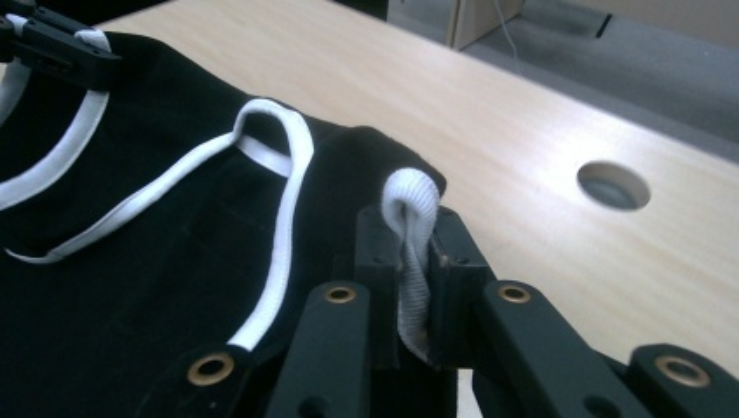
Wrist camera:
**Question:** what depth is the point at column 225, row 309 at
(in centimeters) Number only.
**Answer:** 22.0

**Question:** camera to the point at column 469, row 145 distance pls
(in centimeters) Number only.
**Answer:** 30.5

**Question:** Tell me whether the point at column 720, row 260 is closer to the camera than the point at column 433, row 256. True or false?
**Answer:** False.

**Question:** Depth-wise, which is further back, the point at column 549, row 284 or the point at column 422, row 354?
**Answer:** point at column 549, row 284

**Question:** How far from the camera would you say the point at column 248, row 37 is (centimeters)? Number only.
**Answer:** 41.9

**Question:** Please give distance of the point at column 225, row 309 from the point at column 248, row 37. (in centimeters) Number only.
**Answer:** 32.3

